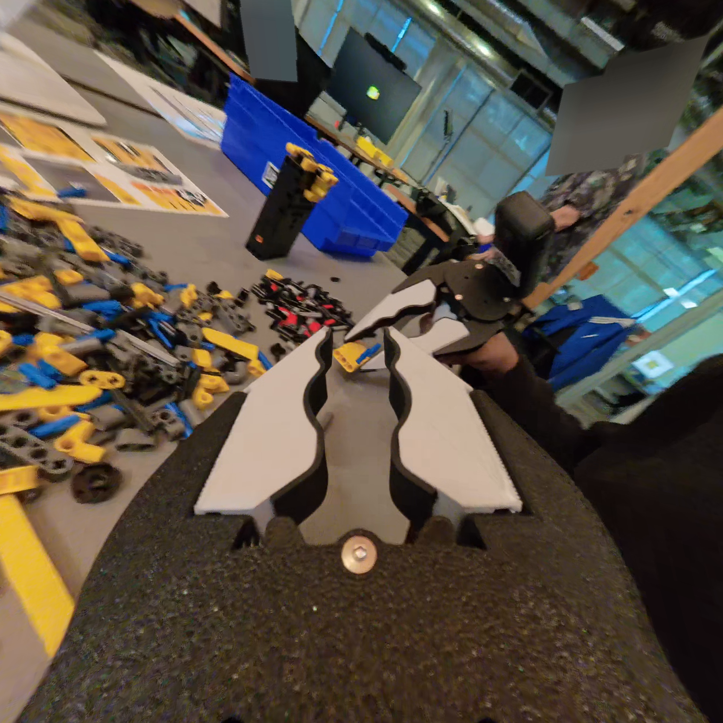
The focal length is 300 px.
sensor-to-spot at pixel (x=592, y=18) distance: 3.10 metres
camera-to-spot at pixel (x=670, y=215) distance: 4.30 metres
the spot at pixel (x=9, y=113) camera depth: 0.25 metres
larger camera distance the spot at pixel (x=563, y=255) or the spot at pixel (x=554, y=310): the spot at pixel (x=554, y=310)
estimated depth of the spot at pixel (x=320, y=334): 0.13 metres
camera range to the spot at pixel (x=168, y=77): 3.15 metres
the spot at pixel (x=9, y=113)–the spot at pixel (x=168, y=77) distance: 4.33 metres
